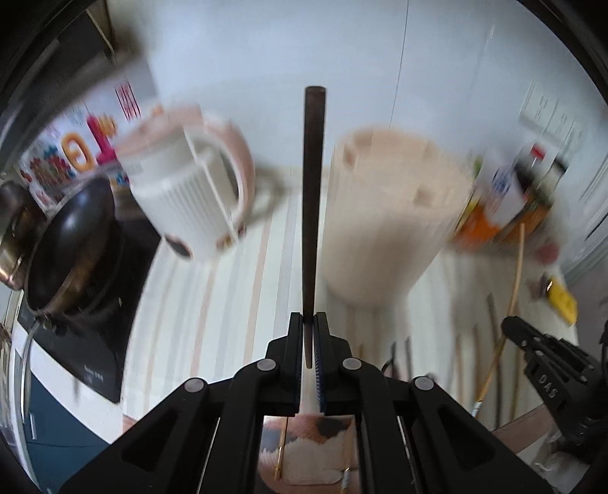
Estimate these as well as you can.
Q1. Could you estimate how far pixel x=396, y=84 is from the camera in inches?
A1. 10.6 inches

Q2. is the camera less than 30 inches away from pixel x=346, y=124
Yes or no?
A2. yes

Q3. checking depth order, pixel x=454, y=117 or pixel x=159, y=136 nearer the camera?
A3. pixel x=159, y=136

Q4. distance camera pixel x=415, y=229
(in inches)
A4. 7.2 inches

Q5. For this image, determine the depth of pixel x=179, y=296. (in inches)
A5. 14.3 inches

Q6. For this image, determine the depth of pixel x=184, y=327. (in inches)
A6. 13.2 inches

